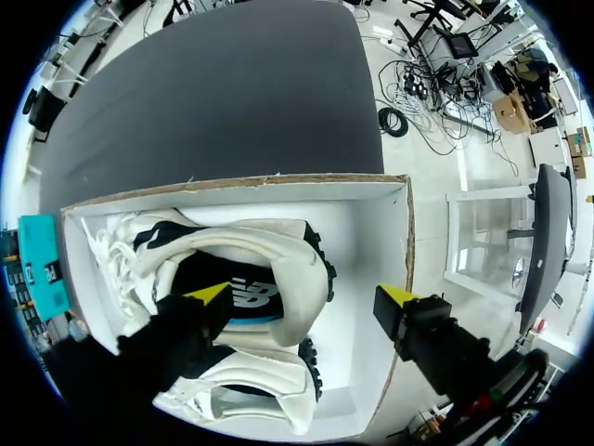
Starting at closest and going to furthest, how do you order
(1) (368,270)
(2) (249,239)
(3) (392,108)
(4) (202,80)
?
1. (2) (249,239)
2. (1) (368,270)
3. (4) (202,80)
4. (3) (392,108)

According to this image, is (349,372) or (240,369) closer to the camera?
(240,369)

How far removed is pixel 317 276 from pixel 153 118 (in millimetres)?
296

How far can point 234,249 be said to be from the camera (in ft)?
0.544

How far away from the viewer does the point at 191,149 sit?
197 mm

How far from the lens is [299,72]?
0.647 feet

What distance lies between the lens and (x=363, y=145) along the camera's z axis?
20.3 centimetres

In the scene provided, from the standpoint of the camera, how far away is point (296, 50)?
7.70 inches

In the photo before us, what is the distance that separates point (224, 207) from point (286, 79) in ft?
0.565

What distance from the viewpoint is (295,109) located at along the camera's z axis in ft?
0.653

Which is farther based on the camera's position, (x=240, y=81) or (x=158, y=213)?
(x=240, y=81)

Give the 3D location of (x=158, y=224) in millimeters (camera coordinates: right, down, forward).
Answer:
(-138, 6, 152)

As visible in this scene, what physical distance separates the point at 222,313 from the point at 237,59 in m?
0.295

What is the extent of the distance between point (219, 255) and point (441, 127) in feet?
4.831

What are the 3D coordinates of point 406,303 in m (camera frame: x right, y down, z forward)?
(0.046, 0.037, 0.071)

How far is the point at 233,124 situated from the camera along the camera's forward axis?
0.198 meters

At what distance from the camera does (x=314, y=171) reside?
202 millimetres

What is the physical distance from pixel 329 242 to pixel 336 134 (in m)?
0.119

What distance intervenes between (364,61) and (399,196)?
22.8 centimetres

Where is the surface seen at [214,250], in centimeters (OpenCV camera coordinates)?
(-8.0, 2.9, 16.7)

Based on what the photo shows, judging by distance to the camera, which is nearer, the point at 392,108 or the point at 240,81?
the point at 240,81

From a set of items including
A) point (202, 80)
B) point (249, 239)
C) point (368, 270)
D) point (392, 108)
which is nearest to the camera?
point (249, 239)

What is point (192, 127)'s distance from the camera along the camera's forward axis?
19.6 cm
